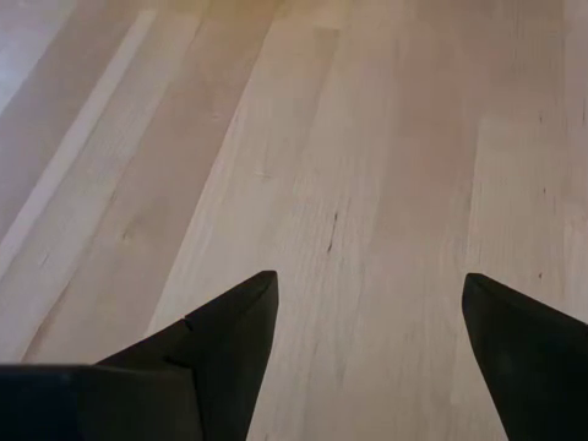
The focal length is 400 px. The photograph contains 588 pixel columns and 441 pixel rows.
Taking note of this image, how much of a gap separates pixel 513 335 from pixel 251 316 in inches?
2.13

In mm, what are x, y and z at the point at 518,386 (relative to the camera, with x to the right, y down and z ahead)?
(44, 33, 73)

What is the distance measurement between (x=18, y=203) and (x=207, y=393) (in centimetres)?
22.8

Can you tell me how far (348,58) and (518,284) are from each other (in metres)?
0.175

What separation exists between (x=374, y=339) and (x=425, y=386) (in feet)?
0.100

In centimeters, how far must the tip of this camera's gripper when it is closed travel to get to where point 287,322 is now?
9.4

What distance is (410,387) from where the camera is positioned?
0.174 meters

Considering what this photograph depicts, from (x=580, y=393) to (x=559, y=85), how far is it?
9.53 inches

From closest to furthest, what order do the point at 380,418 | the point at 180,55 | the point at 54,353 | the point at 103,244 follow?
the point at 380,418, the point at 54,353, the point at 103,244, the point at 180,55

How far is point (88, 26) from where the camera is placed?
30.1cm

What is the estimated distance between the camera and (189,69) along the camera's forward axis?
0.272 m

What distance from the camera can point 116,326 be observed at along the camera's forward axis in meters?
0.204

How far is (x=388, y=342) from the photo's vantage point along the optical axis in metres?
0.183

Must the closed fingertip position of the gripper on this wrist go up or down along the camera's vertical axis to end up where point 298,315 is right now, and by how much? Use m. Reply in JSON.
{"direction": "down", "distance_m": 0.026}

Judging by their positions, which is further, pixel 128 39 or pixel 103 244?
pixel 128 39

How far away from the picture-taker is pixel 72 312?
0.210 meters

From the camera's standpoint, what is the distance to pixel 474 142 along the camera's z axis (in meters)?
0.223

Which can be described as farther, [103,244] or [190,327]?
[103,244]

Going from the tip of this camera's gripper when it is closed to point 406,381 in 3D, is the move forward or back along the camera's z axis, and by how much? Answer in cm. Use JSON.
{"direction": "forward", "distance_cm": 6.7}

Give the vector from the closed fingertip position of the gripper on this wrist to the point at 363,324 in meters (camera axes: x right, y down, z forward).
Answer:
(0.012, 0.030, 0.081)

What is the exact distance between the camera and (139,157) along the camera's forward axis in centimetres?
24.6

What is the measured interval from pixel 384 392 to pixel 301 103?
17.2 cm

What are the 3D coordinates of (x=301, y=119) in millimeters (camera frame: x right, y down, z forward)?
(5, -62, 244)

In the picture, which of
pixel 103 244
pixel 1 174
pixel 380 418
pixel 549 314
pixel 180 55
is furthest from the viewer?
pixel 180 55

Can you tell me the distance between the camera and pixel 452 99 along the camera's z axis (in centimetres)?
23.7

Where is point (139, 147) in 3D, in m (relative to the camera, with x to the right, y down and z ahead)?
(-0.092, -0.044, 0.249)

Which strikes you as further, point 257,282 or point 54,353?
point 54,353
